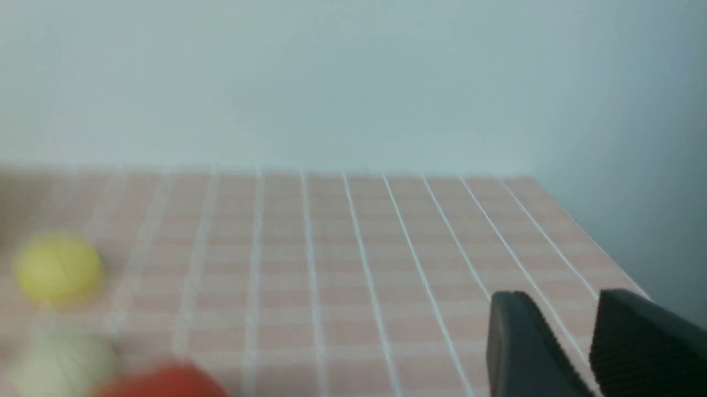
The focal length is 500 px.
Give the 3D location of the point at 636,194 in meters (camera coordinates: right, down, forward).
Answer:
(0.346, -0.016, 0.641)

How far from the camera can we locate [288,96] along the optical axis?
523 millimetres

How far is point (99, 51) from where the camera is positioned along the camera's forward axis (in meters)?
0.50

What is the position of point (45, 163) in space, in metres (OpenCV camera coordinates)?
(-0.340, -0.047, 0.538)

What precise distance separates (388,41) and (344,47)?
0.04 m

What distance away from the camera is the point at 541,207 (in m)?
0.54

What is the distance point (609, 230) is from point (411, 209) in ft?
1.02

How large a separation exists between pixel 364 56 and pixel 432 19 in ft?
0.25

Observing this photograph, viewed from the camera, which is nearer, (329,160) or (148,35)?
(148,35)

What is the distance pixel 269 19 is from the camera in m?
0.49

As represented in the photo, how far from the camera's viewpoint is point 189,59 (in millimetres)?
504

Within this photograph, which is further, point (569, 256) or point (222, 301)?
point (569, 256)

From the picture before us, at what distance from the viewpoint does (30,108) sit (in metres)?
0.51

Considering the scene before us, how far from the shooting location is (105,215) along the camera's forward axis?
48.1cm

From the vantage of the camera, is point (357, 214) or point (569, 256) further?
point (357, 214)

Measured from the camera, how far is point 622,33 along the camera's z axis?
0.53 meters

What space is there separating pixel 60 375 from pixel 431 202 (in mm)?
362
